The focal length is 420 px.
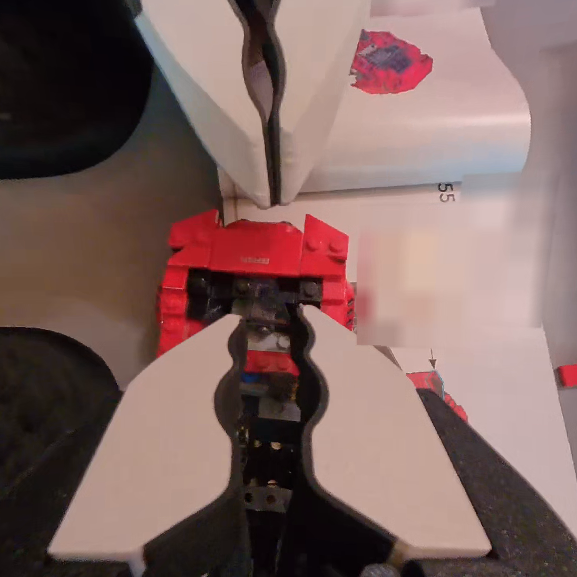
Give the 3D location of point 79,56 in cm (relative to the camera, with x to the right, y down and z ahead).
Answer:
(-9.7, -10.4, 21.0)

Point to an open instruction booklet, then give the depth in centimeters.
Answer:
(427, 139), 18.4 centimeters

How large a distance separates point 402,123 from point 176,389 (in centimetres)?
14.5

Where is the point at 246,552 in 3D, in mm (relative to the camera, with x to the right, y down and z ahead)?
(-15, 91, 133)

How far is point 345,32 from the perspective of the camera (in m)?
0.122

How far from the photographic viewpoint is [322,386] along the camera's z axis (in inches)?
3.66

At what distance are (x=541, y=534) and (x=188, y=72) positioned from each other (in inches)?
4.95

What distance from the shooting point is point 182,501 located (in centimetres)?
6.5

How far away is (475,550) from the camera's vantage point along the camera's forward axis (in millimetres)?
59

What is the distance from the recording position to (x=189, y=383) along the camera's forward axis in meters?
0.093

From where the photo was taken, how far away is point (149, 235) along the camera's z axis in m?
0.194

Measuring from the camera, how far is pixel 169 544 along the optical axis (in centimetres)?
5.9

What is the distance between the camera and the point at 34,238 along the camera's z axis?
0.195 m
